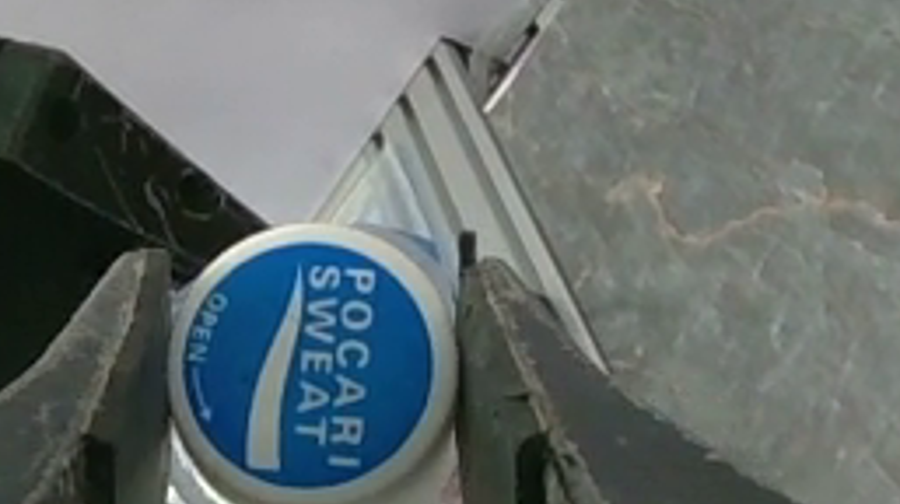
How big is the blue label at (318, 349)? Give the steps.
Actual size ~ 2.4 cm
Edge pixels: (255, 475), (365, 256)
Size in the image = sqrt((365 - 255)**2 + (475 - 256)**2) = 245 px
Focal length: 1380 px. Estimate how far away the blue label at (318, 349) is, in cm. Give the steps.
Distance from the camera = focal length * actual size / size in the image = 1380 * 2.4 / 245 = 13.5 cm
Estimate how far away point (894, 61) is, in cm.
51.8
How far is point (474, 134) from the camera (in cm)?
75.1
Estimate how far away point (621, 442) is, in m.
0.095
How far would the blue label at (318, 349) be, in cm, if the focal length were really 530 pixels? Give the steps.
Distance from the camera = focal length * actual size / size in the image = 530 * 2.4 / 245 = 5.2 cm
